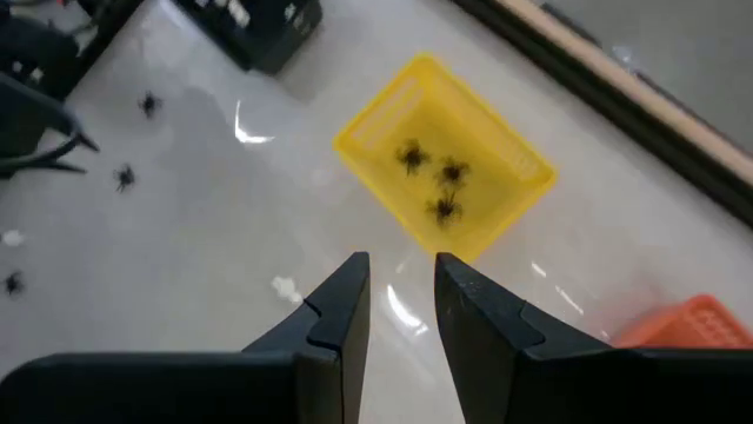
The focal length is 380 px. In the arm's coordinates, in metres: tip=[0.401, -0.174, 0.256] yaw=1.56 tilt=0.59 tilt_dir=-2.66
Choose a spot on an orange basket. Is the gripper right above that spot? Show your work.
Orange basket: at (697, 324)
Where the gripper would land: (469, 271)
Gap right in the picture ≈ 0.165 m
Gap up in the picture ≈ -0.037 m
Picture right, in the arm's axes = (cos(yaw), sin(yaw)) = (cos(1.56), sin(1.56)) = (0.011, 1.000)
Picture up, in the arm's axes = (-sin(yaw), cos(yaw)) = (-1.000, 0.011)
Move = gap right × picture right + gap up × picture up = 0.165 × (0.011, 1.000) + (-0.037) × (-1.000, 0.011) = (0.039, 0.165) m
New position = tip + move = (0.401, -0.174) + (0.039, 0.165) = (0.440, -0.009) m
Distance to move = √(0.039² + 0.165²) = 0.170 m
Lined up (within 0.02 m)? 0.170 ≥ 0.02, so no
